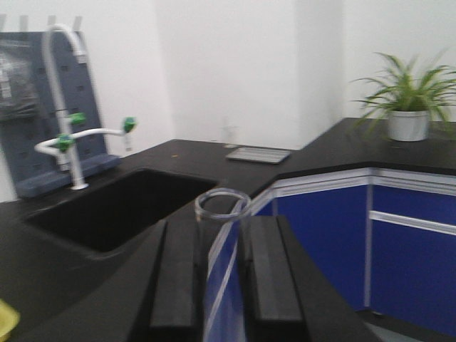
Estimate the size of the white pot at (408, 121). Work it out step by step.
Real size ≈ 12.5 cm
Edges: (408, 111), (409, 141)
Size in pixels = √((409 - 408)² + (141 - 111)²) = 30 px
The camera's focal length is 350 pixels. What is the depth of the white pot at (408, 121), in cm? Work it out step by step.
Depth = focal length × real size / size in pixels = 350 × 12.5 / 30 = 145.8 cm
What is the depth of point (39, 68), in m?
1.22
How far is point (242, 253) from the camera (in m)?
0.10
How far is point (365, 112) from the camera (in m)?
1.93
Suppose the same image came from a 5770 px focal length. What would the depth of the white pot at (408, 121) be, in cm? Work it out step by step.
Depth = focal length × real size / size in pixels = 5770 × 12.5 / 30 = 2404.2 cm
